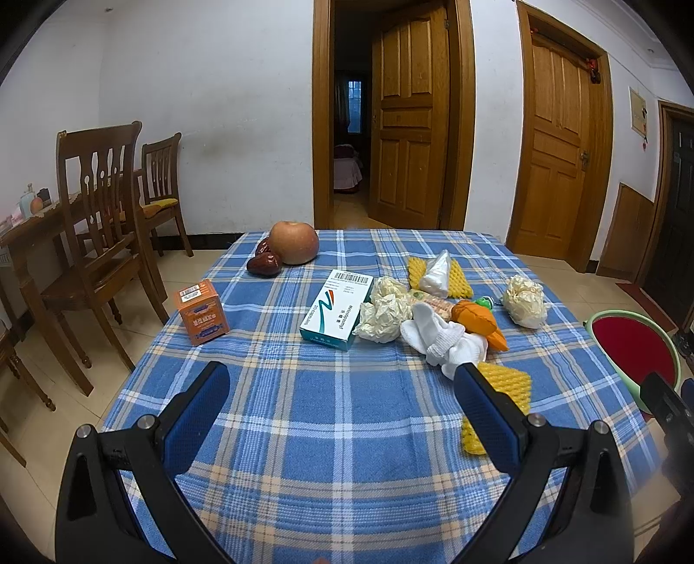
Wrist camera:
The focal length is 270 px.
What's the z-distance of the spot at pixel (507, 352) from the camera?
Close to 23.7 cm.
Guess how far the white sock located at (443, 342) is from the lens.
It's roughly 20.7 cm from the lens.
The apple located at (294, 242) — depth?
Its depth is about 37.2 cm.
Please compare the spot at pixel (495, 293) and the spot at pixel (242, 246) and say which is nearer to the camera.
The spot at pixel (495, 293), by the look of it.
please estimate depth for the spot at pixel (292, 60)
113.9 cm, roughly.
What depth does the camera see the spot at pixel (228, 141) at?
The depth is 142.4 cm.
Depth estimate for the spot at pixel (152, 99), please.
Looks like 121.4 cm.
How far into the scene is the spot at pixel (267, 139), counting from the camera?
I'd say 142.3 cm.
